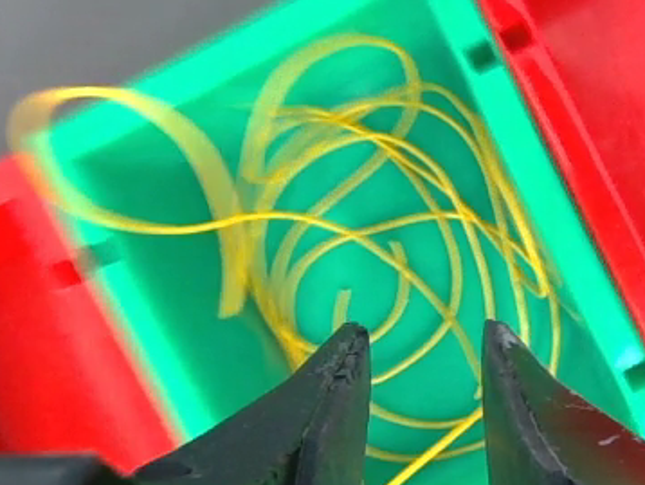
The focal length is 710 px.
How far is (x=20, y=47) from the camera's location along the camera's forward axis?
0.918 feet

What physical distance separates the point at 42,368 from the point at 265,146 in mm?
128

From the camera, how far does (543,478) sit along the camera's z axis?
6.9cm

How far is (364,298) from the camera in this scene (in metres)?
0.257

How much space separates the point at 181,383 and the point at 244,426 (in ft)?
0.342

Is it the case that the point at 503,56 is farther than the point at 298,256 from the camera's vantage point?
No

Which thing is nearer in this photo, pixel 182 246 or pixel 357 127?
pixel 182 246

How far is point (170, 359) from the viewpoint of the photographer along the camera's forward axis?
19.2 centimetres

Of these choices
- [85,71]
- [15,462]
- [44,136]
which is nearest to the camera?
[15,462]

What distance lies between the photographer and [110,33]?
0.271 metres

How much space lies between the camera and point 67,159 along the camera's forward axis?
0.190 meters

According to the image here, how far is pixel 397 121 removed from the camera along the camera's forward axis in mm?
245

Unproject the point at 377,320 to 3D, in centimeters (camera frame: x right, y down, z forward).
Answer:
(2.1, 2.8, 25.7)

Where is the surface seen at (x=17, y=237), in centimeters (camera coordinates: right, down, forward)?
(-10.0, -0.2, 24.8)

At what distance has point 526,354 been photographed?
0.118 metres

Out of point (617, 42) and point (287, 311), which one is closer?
point (617, 42)

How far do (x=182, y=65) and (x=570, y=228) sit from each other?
0.343 ft

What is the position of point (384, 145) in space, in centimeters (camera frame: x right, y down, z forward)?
(2.2, -3.4, 24.5)

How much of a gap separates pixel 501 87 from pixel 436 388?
12.6 cm

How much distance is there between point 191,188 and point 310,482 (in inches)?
6.48

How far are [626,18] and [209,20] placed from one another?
0.483ft

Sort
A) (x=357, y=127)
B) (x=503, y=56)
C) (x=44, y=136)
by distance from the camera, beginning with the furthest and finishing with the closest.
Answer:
(x=357, y=127)
(x=44, y=136)
(x=503, y=56)

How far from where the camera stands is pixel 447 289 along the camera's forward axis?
9.82 inches
